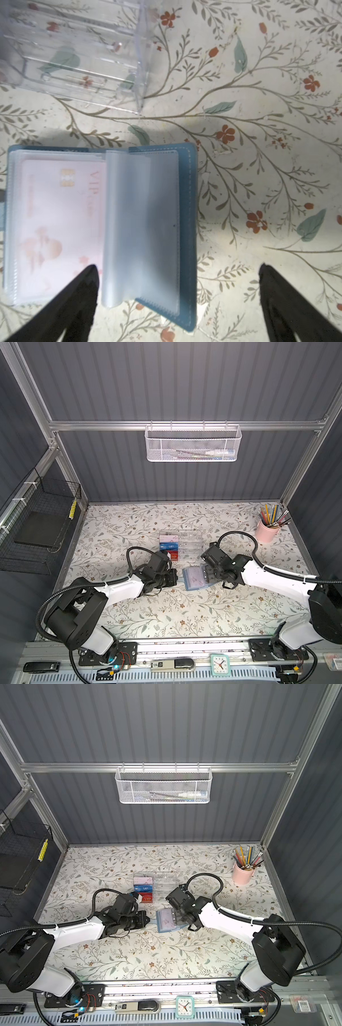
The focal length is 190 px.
How far am I from the pink-white VIP card at pixel 56,213, measured at the fingertips, in inches? Number only.
=> 3.8
